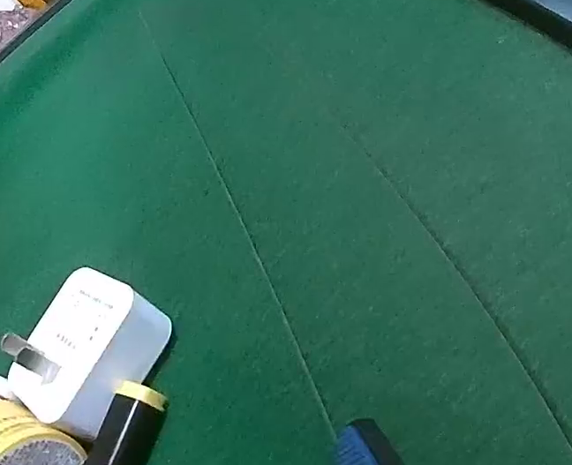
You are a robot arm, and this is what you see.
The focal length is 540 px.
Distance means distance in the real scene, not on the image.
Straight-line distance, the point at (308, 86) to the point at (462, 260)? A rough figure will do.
11 cm
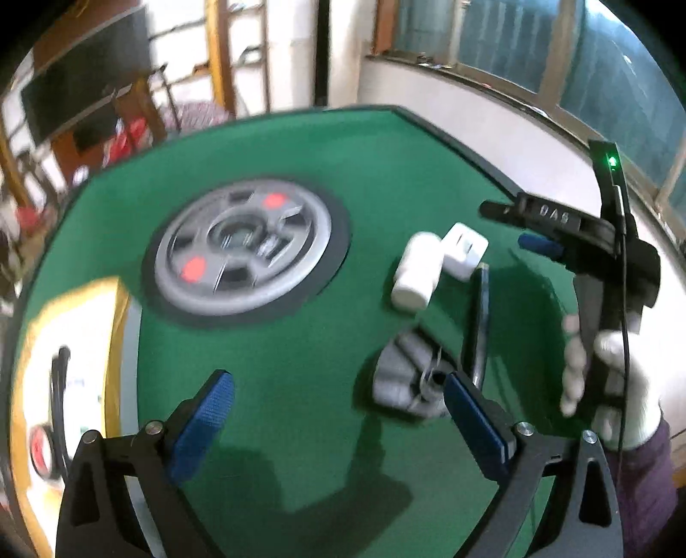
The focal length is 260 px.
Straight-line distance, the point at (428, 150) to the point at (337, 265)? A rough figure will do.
34 cm
